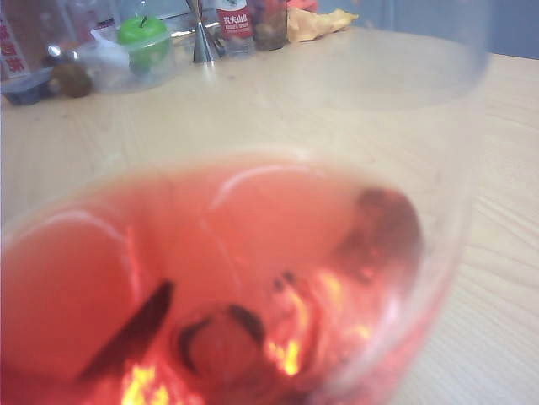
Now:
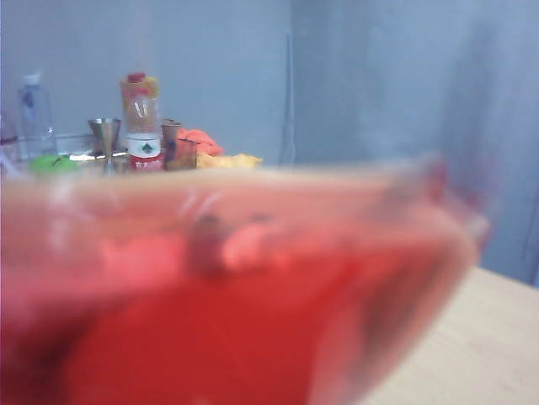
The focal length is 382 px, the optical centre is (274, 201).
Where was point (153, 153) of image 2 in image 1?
[239, 4]
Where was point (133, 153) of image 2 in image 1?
[219, 7]
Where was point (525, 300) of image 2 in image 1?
out of view
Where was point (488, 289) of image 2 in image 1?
out of view
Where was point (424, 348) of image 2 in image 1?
out of view
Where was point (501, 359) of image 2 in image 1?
out of view
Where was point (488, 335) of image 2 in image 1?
out of view
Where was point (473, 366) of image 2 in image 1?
out of view
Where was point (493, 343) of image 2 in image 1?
out of view
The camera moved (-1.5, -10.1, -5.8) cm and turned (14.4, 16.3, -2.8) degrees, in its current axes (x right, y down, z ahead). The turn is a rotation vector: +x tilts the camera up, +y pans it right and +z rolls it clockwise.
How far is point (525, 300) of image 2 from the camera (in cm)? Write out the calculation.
Match in image 1: out of view, so can't triangulate
Depth by eye ~ 51.9 cm
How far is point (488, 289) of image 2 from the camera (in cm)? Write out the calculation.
Match in image 1: out of view, so can't triangulate
Depth by eye ~ 54.5 cm
